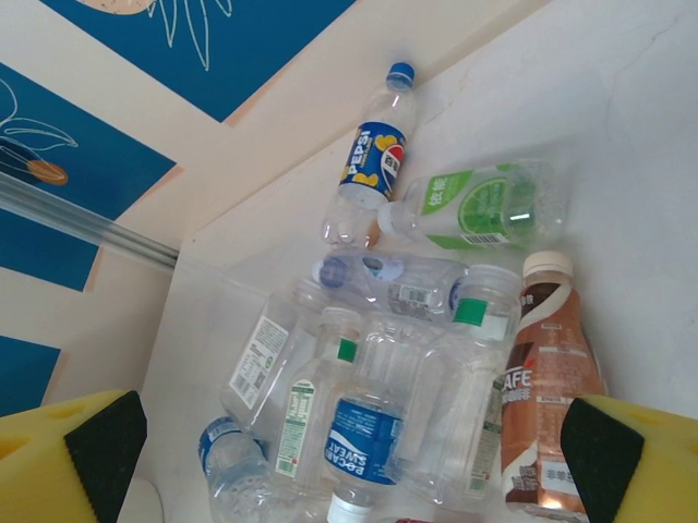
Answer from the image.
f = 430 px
**Question:** Which side edge, left or right, would the brown bottle at (551, 367) leave the frame through if it took the shortest horizontal path out?
**Answer:** Right.

**Question:** Along the camera's left-right direction, which way would the blue-labelled bottle at (369, 174) have to move to get closer to the brown bottle at (551, 367): right or left?
**Answer:** Right.

